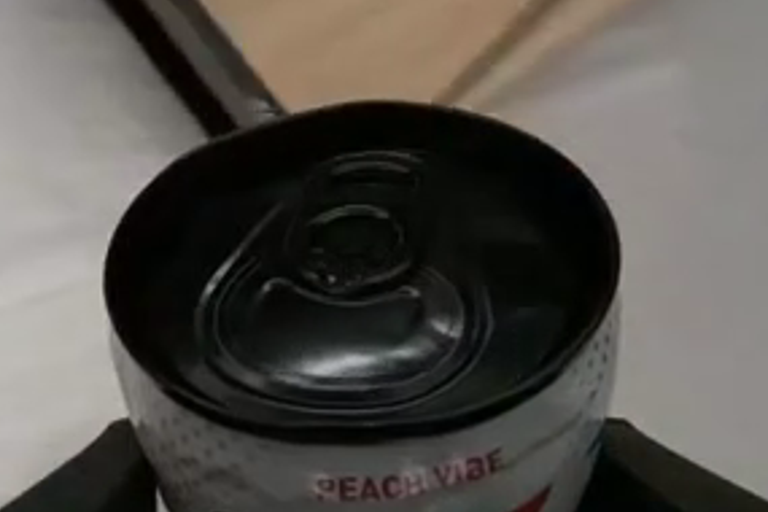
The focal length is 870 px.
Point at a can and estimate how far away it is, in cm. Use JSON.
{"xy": [362, 265], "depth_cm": 9.7}
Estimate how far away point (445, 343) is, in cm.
8.7
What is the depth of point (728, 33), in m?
0.375
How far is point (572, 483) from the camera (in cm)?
8.9
